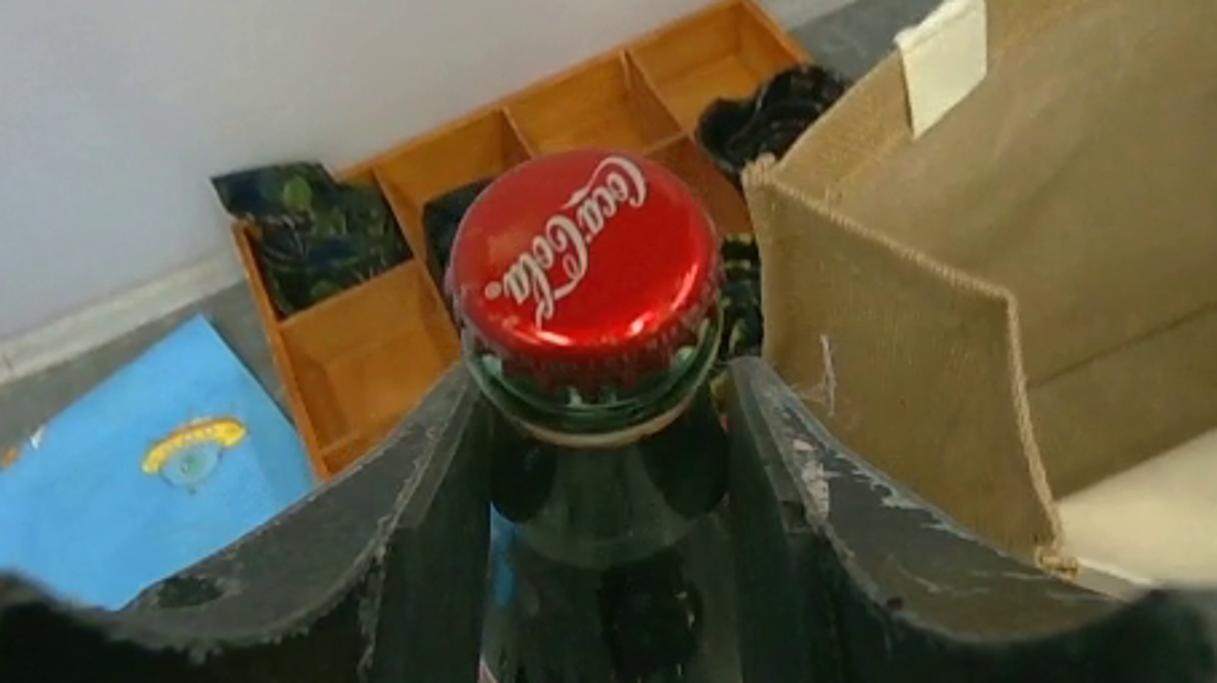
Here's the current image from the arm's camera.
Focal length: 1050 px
Operator: For the orange compartmented tray at [363, 352], the stationary target, which direction must the red cap at [585, 258] be moved horizontally in the image?
Robot: left
Operator: From the camera's point of view, does the orange compartmented tray at [363, 352] need to move closer or farther to get to the red cap at [585, 258]?
Robot: closer
Operator: Is the red cap at [585, 258] too wide for the robot's fingers, which open to 0.7 in?
Robot: yes
